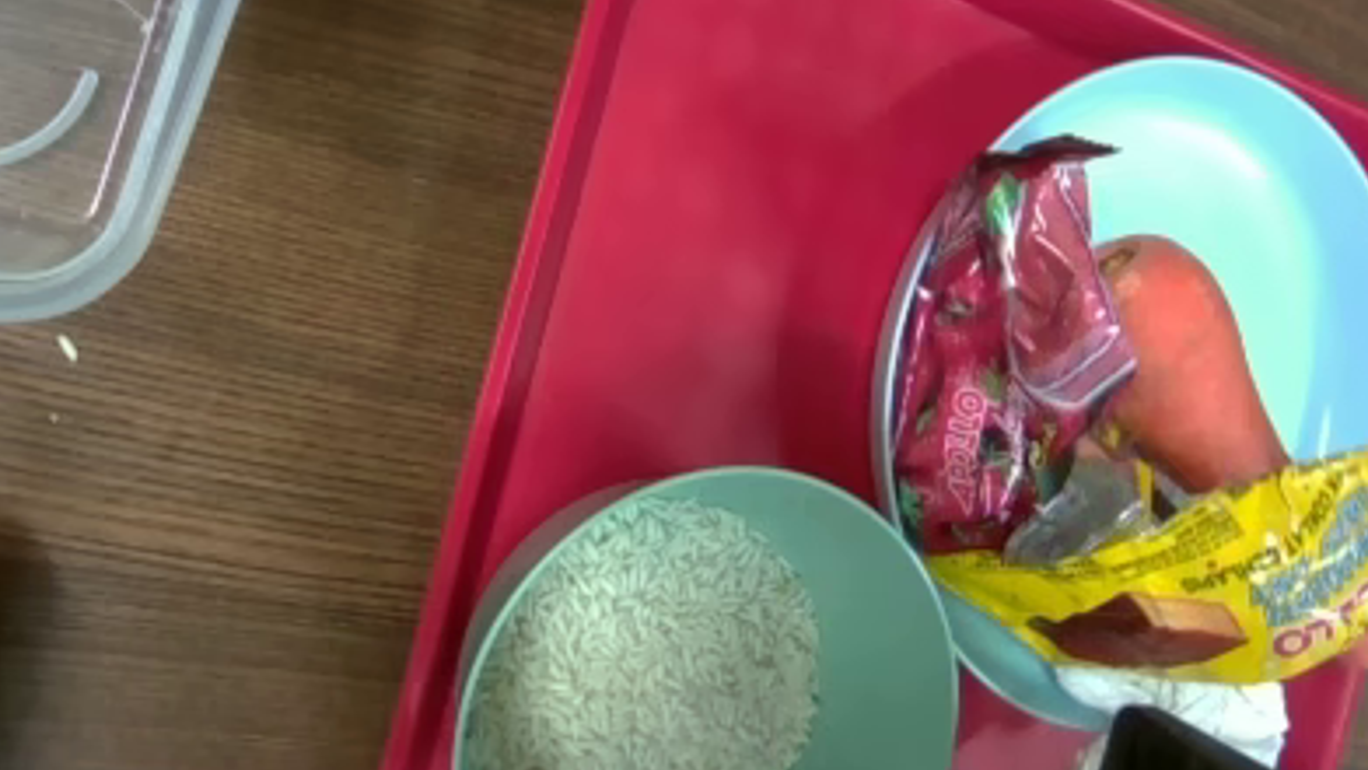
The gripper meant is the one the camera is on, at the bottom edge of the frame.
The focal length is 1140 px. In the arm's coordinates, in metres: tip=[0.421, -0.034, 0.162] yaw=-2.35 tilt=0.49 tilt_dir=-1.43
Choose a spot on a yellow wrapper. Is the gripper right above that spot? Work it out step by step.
Yellow wrapper: pixel (1303, 558)
Going straight down, the gripper lands at: (318, 457)
Offset right in the image ≈ 0.201 m
Offset up in the image ≈ -0.017 m
Image right, in the arm's axes = (cos(yaw), sin(yaw)) = (cos(-2.35), sin(-2.35)) = (-0.703, -0.711)
Image up, in the arm's axes = (-sin(yaw), cos(yaw)) = (0.711, -0.703)
Move = offset right · image right + offset up · image up = 0.201 · (-0.703, -0.711) + (-0.017) · (0.711, -0.703) = (-0.153, -0.131) m
Target = tip + move = (0.421, -0.034) + (-0.153, -0.131) = (0.268, -0.165) m
Length of the move = √((-0.153)² + (-0.131)²) = 0.201 m
Lined up (within 0.02 m)? 0.201 ≥ 0.02, so no
